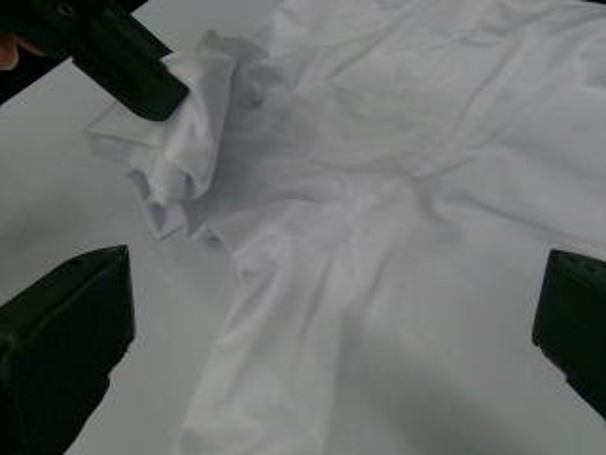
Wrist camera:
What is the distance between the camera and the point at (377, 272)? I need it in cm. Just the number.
18.9
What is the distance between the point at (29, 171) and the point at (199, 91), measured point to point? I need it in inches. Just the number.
9.5
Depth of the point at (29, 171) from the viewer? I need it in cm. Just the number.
32.7
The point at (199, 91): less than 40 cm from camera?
yes
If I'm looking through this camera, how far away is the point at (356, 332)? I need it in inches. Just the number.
7.0
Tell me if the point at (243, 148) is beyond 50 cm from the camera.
no
